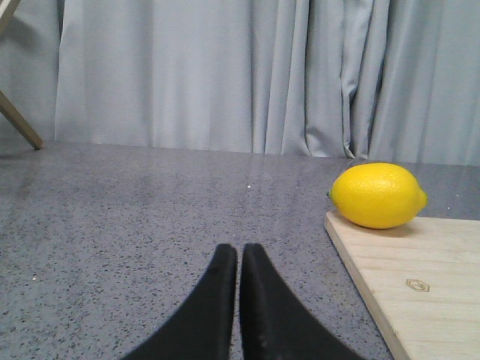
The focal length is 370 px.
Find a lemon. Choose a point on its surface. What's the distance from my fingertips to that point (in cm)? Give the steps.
Where the fingertips would meet: pixel (239, 269), depth ≈ 11.6 cm
Lemon: pixel (379, 195), depth ≈ 34.6 cm
Ahead = object depth - fingertip depth = 34.6 - 11.6 = 23.0 cm
Right of the fingertips ≈ 13.0 cm
Down from the fingertips ≈ -0.4 cm
Total distance = √(ahead² + right² + down²) = √(23.0² + 13.0² + (-0.4)²) = 26.4 cm
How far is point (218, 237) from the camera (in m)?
0.375
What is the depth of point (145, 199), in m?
0.455
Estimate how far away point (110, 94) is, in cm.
67.5
